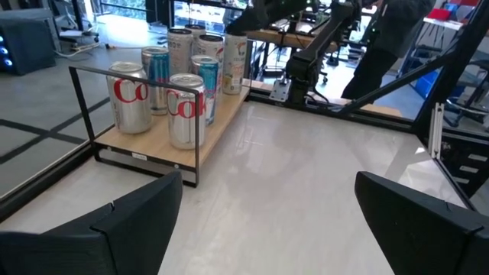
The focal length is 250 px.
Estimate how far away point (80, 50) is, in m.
3.113
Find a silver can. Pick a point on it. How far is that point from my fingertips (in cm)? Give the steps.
Where the fingertips would meet: at (269, 183), depth ≈ 11.0 cm
Silver can: at (234, 44), depth ≈ 59.2 cm
Forward = object depth − fingertip depth = 59.2 − 11.0 = 48.2 cm
Right of the fingertips ≈ -3.9 cm
Down from the fingertips ≈ -24.8 cm
Distance = √(forward² + right² + down²) = √(48.2² + (-3.9)² + (-24.8)²) = 54.3 cm
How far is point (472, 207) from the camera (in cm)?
48.2
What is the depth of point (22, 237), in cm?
3.9
